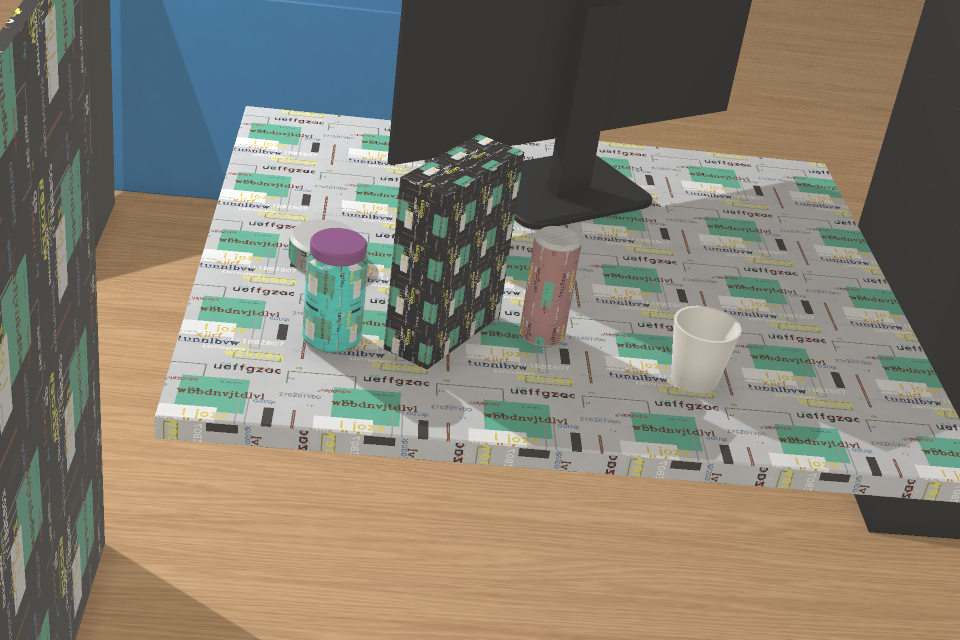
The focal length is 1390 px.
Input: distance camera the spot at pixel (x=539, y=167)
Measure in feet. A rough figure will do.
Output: 6
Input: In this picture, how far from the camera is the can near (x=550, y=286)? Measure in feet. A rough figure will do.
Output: 5
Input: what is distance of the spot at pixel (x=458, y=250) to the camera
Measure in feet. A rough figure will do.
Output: 5
